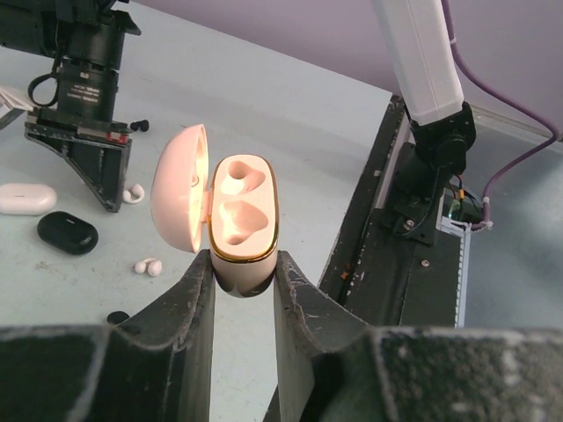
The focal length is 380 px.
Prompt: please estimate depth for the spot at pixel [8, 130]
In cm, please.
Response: Somewhere near 48.5 cm.

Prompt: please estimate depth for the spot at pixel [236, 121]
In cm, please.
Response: Somewhere near 59.0 cm.

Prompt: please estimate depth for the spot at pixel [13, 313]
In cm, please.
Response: Somewhere near 33.6 cm.

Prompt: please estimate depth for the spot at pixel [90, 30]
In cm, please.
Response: Somewhere near 34.5 cm.

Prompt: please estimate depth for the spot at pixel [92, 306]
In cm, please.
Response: Somewhere near 35.6 cm.

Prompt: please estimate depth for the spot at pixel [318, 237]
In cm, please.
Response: Somewhere near 47.3 cm.

